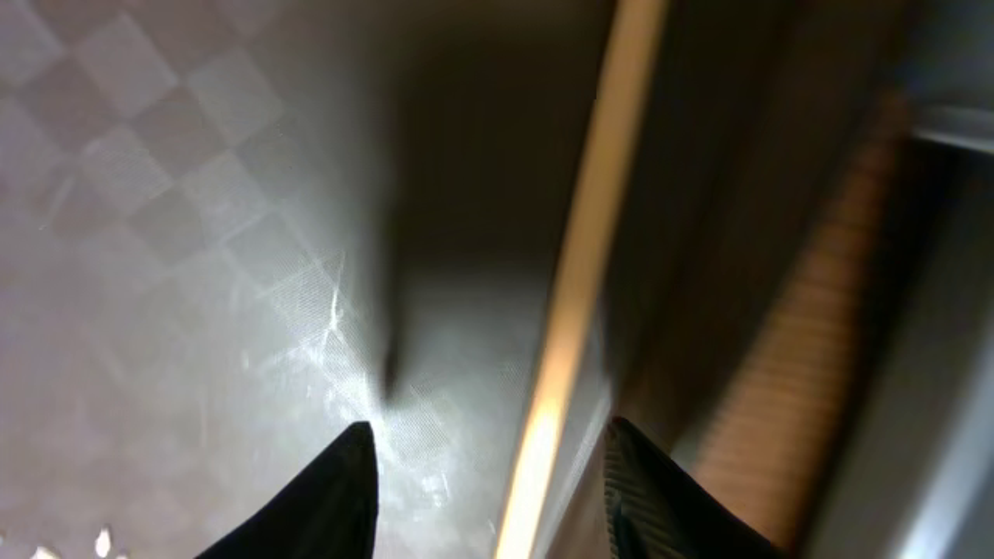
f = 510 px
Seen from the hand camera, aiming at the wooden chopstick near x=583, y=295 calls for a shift up.
